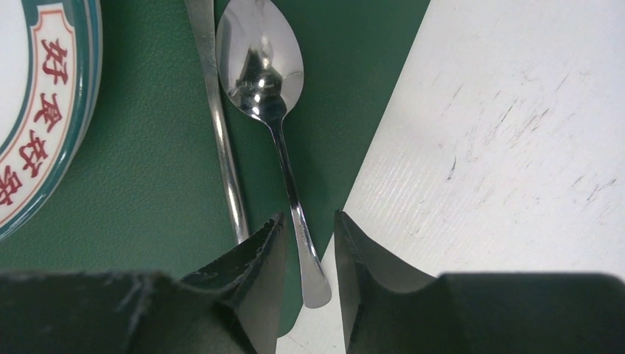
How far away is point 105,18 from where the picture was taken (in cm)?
12.9

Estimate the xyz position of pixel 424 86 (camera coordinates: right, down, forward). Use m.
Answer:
(0.058, -0.045, 0.158)

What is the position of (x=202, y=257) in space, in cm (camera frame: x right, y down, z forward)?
(-5.8, 4.4, 17.1)

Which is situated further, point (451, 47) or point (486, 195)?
point (486, 195)

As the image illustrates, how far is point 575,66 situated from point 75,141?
239 mm

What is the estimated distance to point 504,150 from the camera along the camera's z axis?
17.6 cm

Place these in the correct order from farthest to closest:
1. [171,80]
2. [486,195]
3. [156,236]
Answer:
1. [486,195]
2. [156,236]
3. [171,80]

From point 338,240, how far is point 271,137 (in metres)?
0.062

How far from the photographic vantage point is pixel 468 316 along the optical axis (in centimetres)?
3.1

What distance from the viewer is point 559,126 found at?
0.177 m

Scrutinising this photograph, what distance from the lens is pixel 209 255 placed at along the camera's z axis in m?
0.171

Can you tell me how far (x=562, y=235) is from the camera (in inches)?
7.95

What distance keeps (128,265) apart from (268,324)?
11.6 cm

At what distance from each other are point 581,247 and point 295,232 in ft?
0.638

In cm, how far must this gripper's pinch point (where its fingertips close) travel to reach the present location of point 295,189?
2.0

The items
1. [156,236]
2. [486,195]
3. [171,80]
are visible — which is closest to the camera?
[171,80]

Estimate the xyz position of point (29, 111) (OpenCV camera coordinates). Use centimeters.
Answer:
(-10.4, -2.4, 11.8)

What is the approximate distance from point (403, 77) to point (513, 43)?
60mm

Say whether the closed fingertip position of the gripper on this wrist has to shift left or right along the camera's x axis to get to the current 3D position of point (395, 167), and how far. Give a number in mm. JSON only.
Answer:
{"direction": "right", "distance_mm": 48}

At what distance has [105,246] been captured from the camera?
161mm

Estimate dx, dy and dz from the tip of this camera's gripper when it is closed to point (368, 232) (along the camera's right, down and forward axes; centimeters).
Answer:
(3.5, 1.4, 3.2)

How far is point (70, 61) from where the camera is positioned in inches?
4.22

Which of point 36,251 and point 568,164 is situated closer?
point 36,251

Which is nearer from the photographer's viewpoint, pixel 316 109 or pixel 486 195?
pixel 316 109

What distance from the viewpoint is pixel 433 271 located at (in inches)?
7.73

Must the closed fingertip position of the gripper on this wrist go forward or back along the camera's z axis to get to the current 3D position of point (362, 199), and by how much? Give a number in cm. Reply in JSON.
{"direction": "forward", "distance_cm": 2.4}

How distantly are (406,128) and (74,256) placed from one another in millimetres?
183
